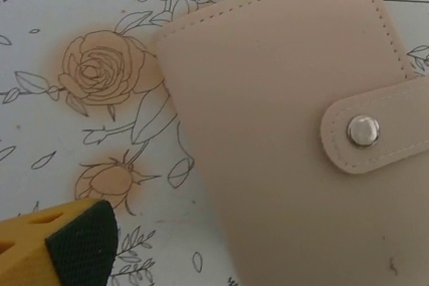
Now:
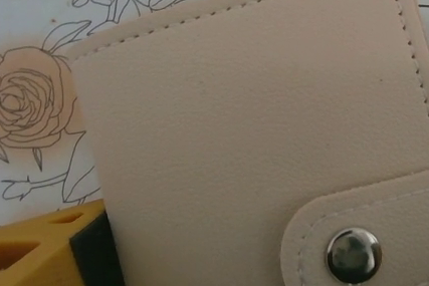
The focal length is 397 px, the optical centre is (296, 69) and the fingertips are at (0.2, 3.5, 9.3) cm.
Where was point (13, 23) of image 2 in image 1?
[92, 13]
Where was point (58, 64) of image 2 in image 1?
[127, 43]
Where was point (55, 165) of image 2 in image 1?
[125, 116]
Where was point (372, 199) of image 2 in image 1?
[370, 99]
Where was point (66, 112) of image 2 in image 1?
[134, 77]
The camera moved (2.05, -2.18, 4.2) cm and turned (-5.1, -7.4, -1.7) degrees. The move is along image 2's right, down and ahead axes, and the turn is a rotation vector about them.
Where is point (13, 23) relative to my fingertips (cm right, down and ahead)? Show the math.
In image 1: (92, 13)
Lens distortion: small
Corrected for the turn = (92, 13) rotated by (5.1, 7.4, 1.7) degrees = (152, -25)
Shift in x = 152 - 13 = 139 px
Pixels from centre = 152 - 296 = -144 px
Depth = (focal length · move right - pixels from centre · move ahead) / shift = (397 · 2.05 - (-144) · 4.2) / 139 = (813.85 - (-604.8)) / 139 = 1418.65 / 139 = 10.2 cm
Right of the camera = (x - centre x) · depth / focal length = (13 - 296) · 10.2 / 397 = -7.3 cm
Down from the camera = (y - centre y) · depth / focal length = (23 - 69) · 10.2 / 397 = -1.2 cm
Offset = (right, down, depth) - fingertips = (-7.3, -1.2, 10.2) - (0.2, 3.5, 9.3) = (-7.5, -4.7, 0.9) cm
Is that point where the fingertips would close? no
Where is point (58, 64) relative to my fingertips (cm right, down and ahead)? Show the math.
In image 1: (127, 43)
Lens distortion: small
Corrected for the turn = (127, 43) rotated by (5.1, 7.4, 1.7) degrees = (185, 5)
Shift in x = 185 - 58 = 127 px
Pixels from centre = 185 - 296 = -111 px
Depth = (focal length · move right - pixels from centre · move ahead) / shift = (397 · 2.05 - (-111) · 4.2) / 127 = (813.85 - (-466.2)) / 127 = 1280.05 / 127 = 10.1 cm
Right of the camera = (x - centre x) · depth / focal length = (58 - 296) · 10.1 / 397 = -6.1 cm
Down from the camera = (y - centre y) · depth / focal length = (64 - 69) · 10.1 / 397 = -0.1 cm
Offset = (right, down, depth) - fingertips = (-6.1, -0.1, 10.1) - (0.2, 3.5, 9.3) = (-6.3, -3.6, 0.8) cm
Is that point where the fingertips would close? no
